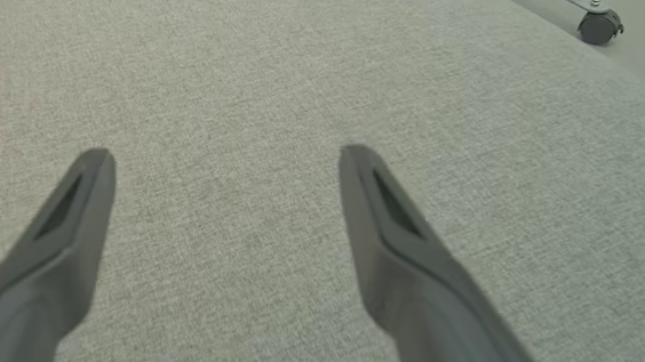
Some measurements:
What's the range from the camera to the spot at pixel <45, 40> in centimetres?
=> 31 cm
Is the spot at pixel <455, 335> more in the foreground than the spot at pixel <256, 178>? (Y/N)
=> Y
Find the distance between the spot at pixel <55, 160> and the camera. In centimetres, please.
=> 24 cm
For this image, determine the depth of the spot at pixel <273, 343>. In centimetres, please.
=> 20 cm
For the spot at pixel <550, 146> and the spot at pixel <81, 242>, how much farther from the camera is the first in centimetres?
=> 19 cm
